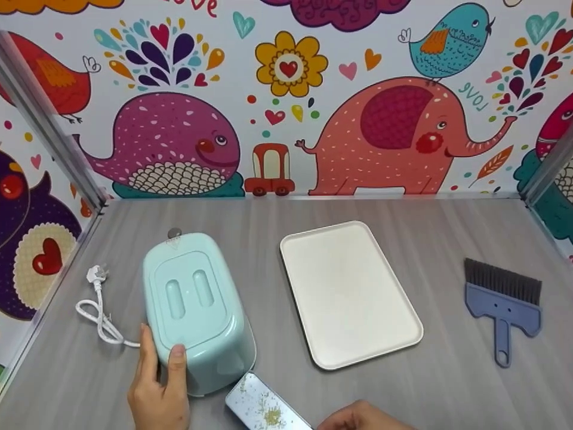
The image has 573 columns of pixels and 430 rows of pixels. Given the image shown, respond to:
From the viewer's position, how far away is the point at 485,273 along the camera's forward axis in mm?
658

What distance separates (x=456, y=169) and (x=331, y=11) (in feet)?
1.69

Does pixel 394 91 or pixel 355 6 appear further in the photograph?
pixel 394 91

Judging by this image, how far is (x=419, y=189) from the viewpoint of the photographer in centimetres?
85.9

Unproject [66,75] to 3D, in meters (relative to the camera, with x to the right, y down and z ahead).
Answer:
(-0.435, -0.276, 0.634)

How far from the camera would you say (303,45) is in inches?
23.16

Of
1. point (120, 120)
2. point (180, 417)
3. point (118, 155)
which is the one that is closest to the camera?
point (180, 417)

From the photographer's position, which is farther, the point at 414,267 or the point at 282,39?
the point at 414,267

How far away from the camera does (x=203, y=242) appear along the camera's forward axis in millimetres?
545

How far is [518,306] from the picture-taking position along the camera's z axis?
61.1 cm

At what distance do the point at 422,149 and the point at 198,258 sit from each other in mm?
587

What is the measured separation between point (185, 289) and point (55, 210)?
0.49 metres

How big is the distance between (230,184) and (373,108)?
1.361 feet

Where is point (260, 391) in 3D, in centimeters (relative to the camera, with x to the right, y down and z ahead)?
(-4.1, 28.0, 50.3)

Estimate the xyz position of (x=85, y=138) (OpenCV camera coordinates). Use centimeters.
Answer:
(-46.8, -17.8, 74.7)

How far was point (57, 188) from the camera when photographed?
2.518ft

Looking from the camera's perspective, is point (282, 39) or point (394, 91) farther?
point (394, 91)

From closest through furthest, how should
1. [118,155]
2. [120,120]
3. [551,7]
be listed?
[551,7], [120,120], [118,155]

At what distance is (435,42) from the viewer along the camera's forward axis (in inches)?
22.62

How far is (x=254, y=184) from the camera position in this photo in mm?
851

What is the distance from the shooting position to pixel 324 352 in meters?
0.56

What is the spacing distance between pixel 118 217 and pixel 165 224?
0.392 ft

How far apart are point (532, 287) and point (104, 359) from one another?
85.7cm
